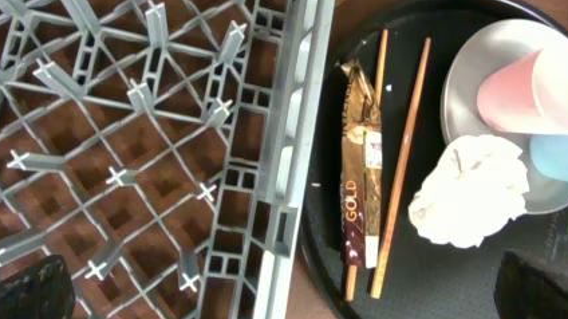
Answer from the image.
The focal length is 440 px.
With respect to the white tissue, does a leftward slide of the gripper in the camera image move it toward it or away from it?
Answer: away from it
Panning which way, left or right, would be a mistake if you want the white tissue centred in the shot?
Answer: left
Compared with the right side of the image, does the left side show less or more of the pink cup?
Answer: less
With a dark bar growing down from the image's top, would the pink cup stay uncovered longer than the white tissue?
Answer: no
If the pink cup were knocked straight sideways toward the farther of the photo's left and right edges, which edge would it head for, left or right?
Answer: left
